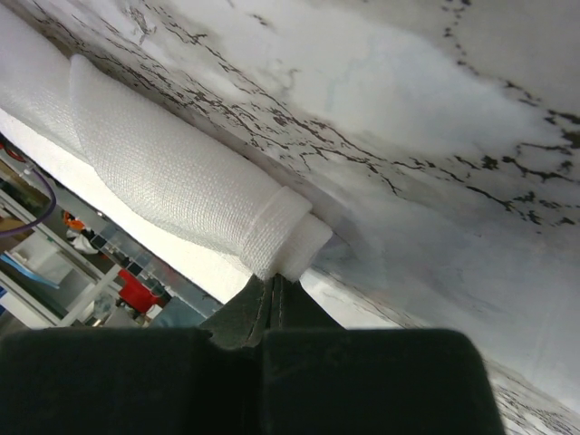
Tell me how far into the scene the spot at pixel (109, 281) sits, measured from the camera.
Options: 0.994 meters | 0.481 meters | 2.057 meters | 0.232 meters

2.057 meters

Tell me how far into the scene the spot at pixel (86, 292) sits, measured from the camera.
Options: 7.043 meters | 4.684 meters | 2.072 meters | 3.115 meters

2.072 meters

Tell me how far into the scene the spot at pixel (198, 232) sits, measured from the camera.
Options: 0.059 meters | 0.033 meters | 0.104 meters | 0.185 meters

0.104 meters

